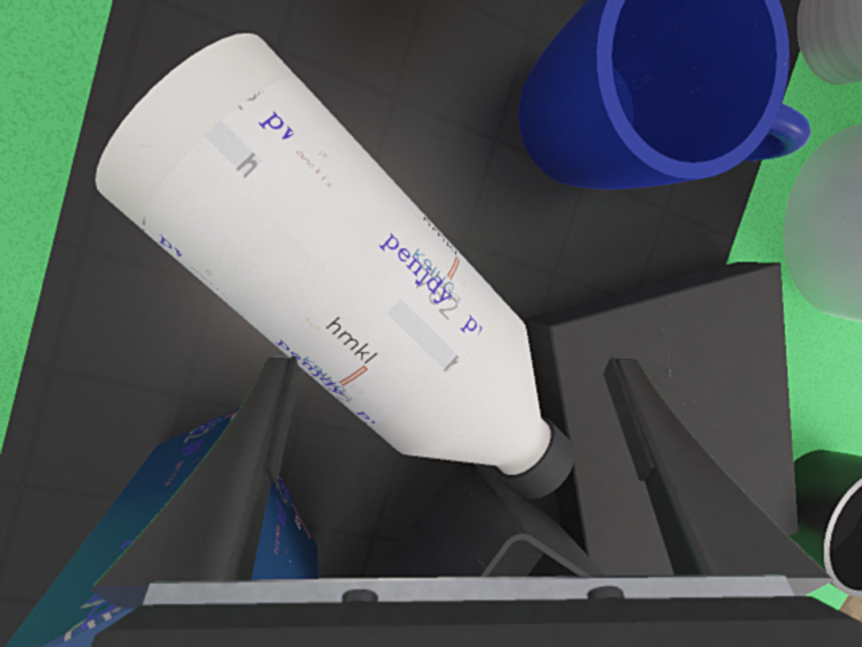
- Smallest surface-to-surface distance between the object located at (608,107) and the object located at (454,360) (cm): 5.5 centimetres
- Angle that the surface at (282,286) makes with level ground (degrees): 27°
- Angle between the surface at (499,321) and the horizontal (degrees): 46°
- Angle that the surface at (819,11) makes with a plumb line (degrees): 8°
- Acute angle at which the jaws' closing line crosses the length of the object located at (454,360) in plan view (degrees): 45°
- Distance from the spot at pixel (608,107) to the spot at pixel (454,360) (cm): 8.9 centimetres
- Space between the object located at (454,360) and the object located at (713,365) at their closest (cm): 0.6 centimetres
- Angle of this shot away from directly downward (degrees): 17°
